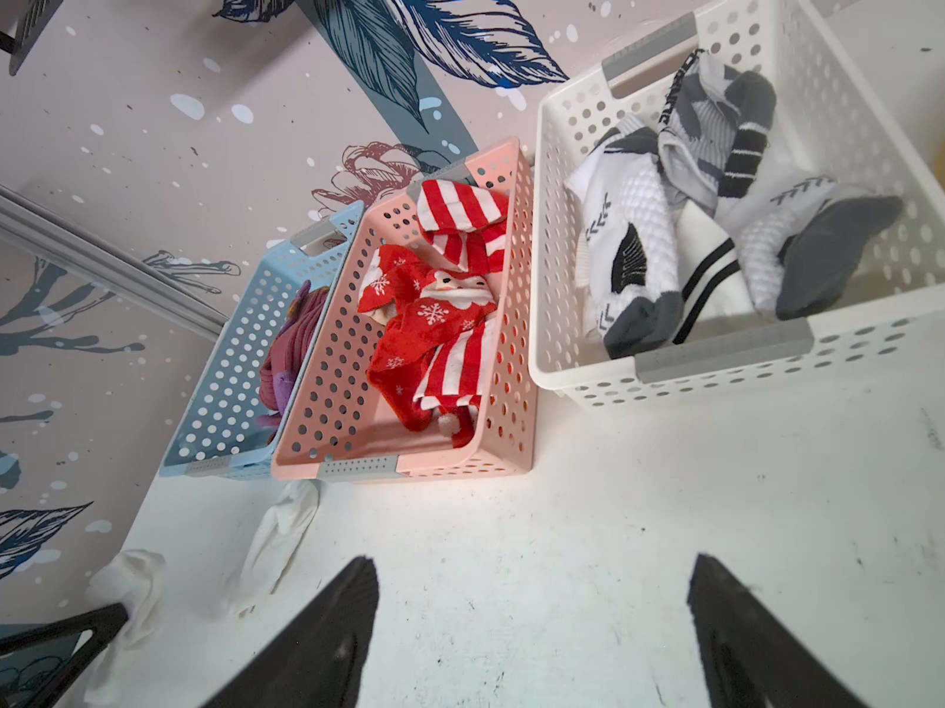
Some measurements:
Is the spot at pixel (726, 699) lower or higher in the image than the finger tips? Lower.
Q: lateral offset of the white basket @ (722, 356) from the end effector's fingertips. Right by 9.2 centimeters.
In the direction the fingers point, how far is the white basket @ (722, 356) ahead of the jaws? 11.1 centimeters.
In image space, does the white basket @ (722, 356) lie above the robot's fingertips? Yes.
